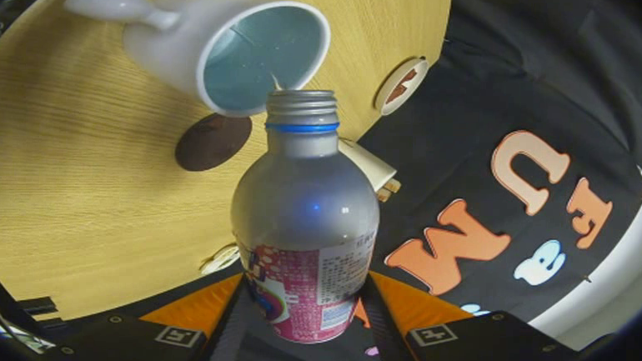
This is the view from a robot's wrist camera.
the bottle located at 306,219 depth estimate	9.8 cm
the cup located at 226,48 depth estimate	14.8 cm
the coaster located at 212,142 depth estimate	27.3 cm
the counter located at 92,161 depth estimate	15.8 cm
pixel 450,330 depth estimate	7.3 cm
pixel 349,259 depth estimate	11.1 cm
